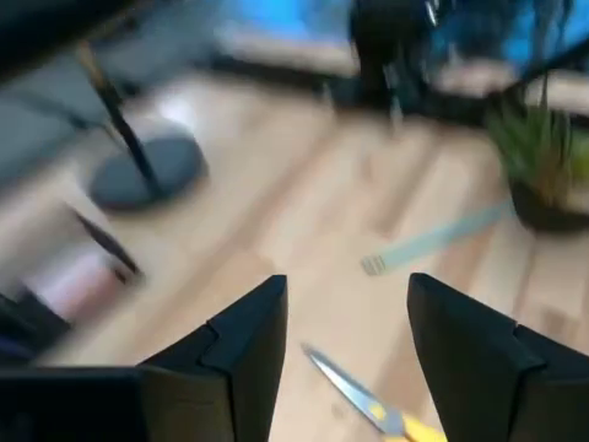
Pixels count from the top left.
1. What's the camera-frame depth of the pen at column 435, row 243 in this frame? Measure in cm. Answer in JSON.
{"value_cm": 39.5}
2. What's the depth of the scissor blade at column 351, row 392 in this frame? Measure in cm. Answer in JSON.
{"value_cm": 30.4}
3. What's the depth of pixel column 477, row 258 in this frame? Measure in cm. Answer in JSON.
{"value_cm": 37.7}
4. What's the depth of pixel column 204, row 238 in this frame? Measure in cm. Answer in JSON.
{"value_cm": 44.3}
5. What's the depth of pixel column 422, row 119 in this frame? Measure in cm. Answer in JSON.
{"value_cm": 54.1}
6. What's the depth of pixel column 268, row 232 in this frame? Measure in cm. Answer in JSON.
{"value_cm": 43.6}
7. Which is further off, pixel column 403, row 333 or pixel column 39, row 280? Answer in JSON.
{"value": "pixel column 39, row 280"}
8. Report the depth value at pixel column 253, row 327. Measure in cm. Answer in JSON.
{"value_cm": 7.4}
